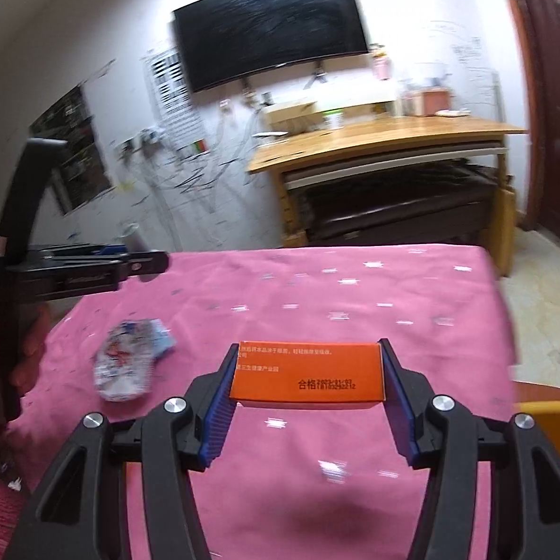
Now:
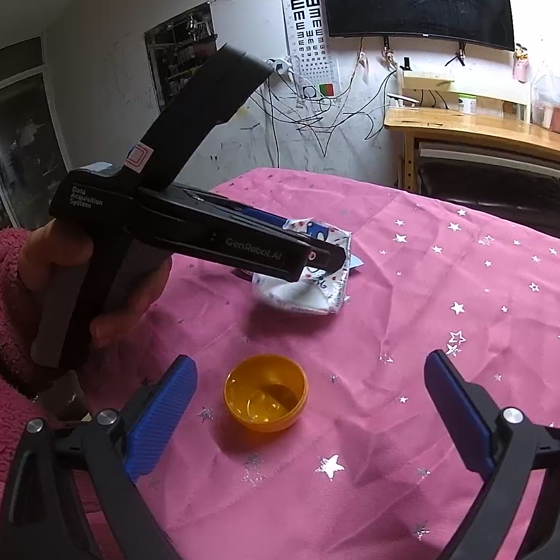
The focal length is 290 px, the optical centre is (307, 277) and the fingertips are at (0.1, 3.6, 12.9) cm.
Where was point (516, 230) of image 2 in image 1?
[335, 256]
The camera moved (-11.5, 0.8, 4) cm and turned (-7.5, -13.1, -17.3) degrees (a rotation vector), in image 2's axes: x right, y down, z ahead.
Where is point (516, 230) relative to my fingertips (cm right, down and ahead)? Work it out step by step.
In image 1: (335, 256)
Lens distortion: too large to triangulate
Depth ~ 25.0 cm
Right of the camera ~ 22.5 cm
Down from the camera ~ -5.0 cm
From the fingertips = (right, down, depth) - fingertips = (22.5, -5.0, 25.0) - (0.1, 3.6, 12.9) = (22.4, -8.6, 12.1) cm
Would closing now pinch that exact spot? no
